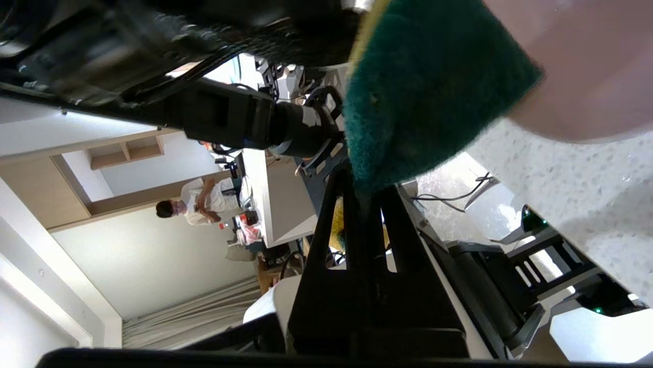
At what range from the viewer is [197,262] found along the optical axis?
389.3 centimetres

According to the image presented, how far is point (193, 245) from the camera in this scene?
146.90 inches

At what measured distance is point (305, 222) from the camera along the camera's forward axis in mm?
1745

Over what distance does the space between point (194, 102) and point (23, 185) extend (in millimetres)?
3402

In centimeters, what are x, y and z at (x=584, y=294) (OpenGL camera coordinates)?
(70.6, -30.1, -88.6)

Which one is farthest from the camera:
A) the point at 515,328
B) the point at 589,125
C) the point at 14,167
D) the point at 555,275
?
the point at 14,167

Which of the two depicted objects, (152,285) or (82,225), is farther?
(152,285)

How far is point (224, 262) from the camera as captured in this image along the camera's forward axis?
4055mm

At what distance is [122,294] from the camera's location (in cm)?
373.6

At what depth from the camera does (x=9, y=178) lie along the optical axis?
269.8 centimetres

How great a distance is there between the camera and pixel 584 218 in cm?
19.8

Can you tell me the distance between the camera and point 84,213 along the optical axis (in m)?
3.088

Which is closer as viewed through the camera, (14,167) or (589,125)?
(589,125)

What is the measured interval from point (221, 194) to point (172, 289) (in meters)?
1.682

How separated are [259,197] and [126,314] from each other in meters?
3.466

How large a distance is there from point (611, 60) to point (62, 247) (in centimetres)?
412.9

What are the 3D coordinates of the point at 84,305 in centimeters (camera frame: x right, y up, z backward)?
(-269.8, -135.0, -359.4)

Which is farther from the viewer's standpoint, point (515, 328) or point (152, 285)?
point (152, 285)

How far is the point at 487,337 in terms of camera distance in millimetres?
375

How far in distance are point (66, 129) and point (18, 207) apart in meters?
0.799

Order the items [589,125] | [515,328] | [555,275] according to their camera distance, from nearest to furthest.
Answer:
[589,125] < [515,328] < [555,275]

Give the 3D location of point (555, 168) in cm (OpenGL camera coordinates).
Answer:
(14.5, 1.0, -20.6)

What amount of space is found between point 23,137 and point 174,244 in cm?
163.9
